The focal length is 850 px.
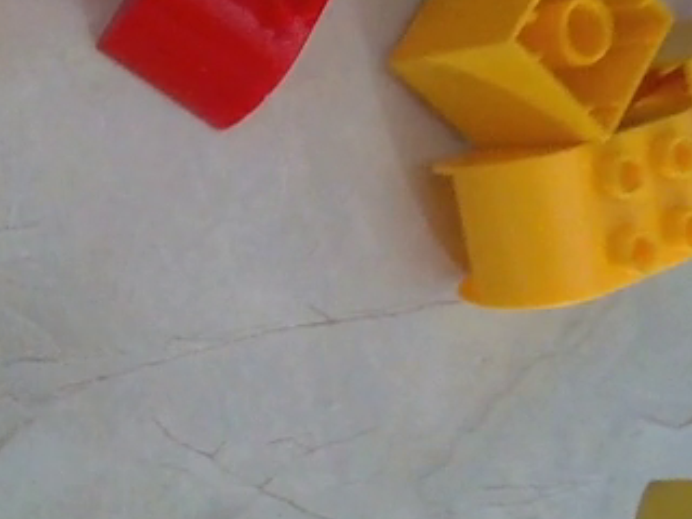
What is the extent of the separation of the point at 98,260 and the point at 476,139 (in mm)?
92

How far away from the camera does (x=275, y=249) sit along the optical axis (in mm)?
185

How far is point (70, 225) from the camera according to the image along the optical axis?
6.31 inches

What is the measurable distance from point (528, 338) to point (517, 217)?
0.181 ft

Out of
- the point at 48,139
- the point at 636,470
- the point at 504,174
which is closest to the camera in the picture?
the point at 48,139

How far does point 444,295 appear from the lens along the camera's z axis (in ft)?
0.69

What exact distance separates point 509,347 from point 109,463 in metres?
0.10

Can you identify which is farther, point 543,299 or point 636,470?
point 636,470

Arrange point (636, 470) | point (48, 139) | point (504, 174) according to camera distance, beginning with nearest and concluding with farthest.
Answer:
point (48, 139) → point (504, 174) → point (636, 470)

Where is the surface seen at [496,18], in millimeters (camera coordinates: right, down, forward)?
(29, -47, 169)

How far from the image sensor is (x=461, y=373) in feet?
0.71

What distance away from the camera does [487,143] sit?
203 mm

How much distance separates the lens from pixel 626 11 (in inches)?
7.15

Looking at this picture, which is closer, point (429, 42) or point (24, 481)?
point (24, 481)

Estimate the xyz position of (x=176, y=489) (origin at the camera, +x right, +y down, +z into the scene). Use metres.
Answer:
(-0.036, 0.048, 0.177)

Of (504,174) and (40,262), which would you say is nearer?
(40,262)

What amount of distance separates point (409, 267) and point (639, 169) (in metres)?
0.05

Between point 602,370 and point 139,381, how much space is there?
0.426ft

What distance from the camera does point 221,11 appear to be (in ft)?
0.49

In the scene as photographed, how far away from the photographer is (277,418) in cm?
18.9

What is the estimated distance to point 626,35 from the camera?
18.3cm

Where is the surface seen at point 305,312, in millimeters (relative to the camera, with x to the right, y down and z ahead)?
(-9, 12, 191)
